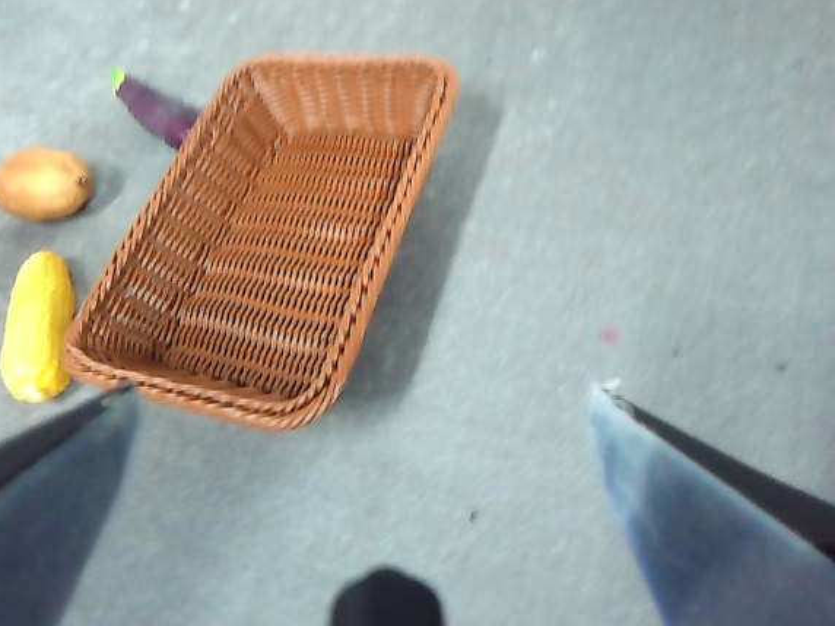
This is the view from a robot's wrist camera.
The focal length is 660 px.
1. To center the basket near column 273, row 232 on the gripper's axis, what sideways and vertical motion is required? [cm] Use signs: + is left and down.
+7.8, +7.6
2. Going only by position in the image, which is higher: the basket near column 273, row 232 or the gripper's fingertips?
the basket near column 273, row 232
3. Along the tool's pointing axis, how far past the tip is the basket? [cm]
35.2
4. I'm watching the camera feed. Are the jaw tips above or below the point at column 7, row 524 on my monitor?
above
